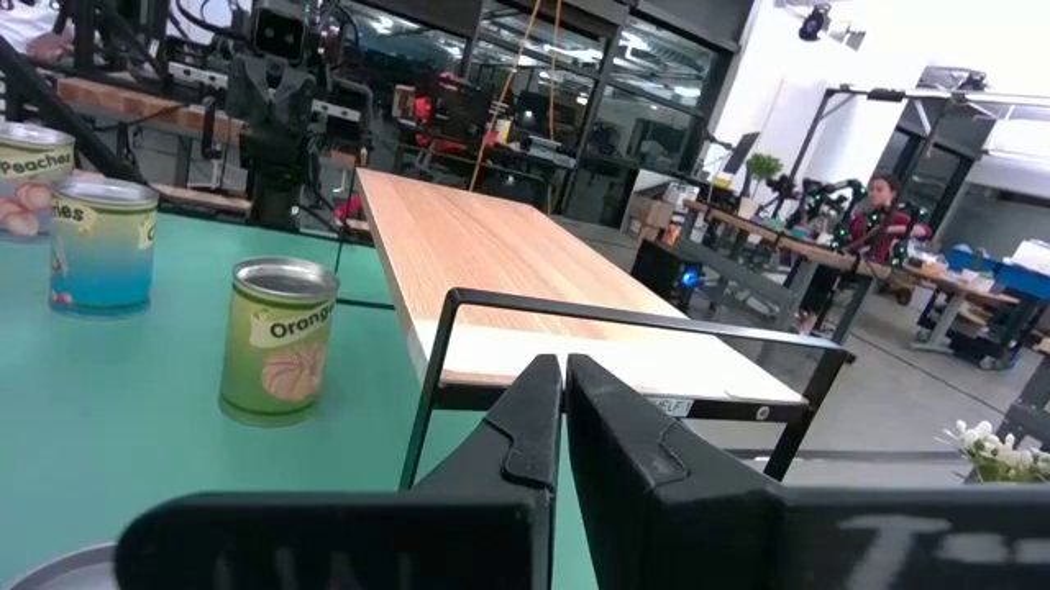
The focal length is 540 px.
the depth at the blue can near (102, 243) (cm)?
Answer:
39.6 centimeters, roughly.
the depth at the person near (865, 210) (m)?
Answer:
That's 3.305 meters.
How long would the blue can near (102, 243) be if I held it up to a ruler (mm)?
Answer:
Approximately 106 millimeters.
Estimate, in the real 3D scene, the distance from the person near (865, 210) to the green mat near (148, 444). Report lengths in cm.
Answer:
My estimate is 386.4 centimeters.
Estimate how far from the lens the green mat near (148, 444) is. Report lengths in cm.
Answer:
About 30.8 centimeters from the camera.
